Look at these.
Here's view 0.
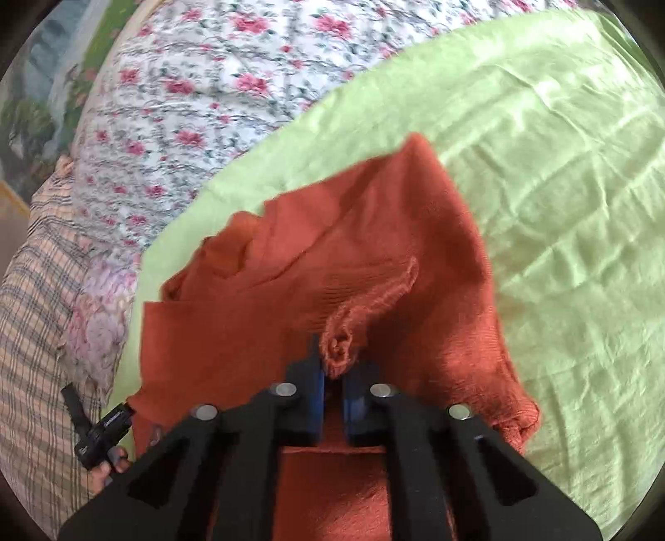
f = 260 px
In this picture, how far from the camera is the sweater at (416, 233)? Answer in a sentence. The sweater at (416, 233) sits about 14.3 cm away.
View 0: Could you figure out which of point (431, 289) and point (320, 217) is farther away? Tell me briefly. Looks like point (320, 217).
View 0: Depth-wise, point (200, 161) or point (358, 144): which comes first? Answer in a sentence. The nearer one is point (358, 144).
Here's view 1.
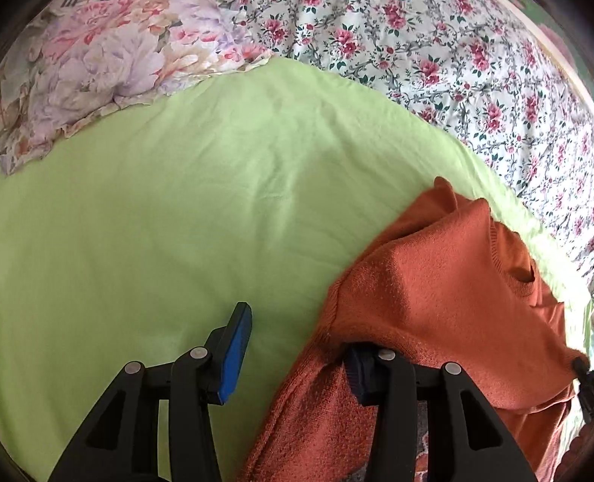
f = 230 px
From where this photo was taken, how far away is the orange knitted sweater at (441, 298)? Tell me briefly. Roughly 14.7 cm from the viewpoint.
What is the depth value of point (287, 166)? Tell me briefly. 20.1 cm, roughly.
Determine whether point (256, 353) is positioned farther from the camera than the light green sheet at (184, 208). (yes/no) No
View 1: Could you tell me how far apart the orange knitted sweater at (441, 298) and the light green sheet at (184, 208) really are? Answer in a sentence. It's about 19.8 cm.
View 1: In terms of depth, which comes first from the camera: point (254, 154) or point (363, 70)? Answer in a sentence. I'd say point (254, 154).
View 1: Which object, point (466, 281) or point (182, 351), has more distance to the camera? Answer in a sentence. Point (466, 281) sits farther back.
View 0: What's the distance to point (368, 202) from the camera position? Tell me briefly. Estimated at 17.6 cm.
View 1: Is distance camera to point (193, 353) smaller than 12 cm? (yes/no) Yes
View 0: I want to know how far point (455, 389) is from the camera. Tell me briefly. Maybe 8.2 cm.
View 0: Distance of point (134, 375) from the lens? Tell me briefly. Close to 38.9 cm.
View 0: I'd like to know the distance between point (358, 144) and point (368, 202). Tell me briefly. Estimated: 9.1 cm.
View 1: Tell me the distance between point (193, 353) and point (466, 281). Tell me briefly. Around 21.2 cm.
